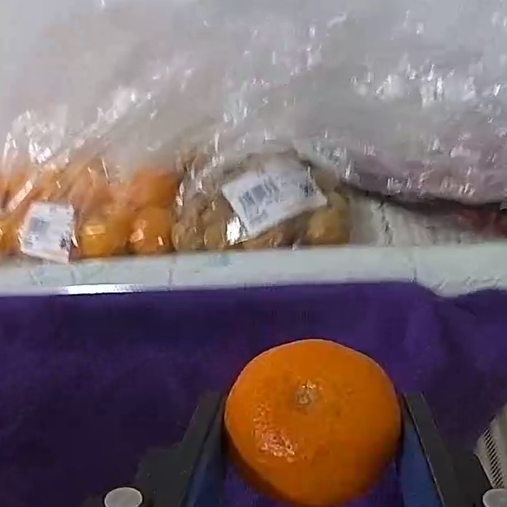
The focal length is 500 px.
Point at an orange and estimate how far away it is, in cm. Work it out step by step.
Pixel: (313, 413)
Edge pixels: (231, 389), (392, 457)
Span in the image = √((392 − 231)² + (457 − 389)²) = 175 px
Real span ≈ 3.8 cm
Distance from the camera = focal length × real span ÷ span in the image = 500 × 3.8 ÷ 175 = 10.9 cm
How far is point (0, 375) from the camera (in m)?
0.24
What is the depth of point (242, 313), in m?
0.23
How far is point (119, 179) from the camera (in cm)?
31.0
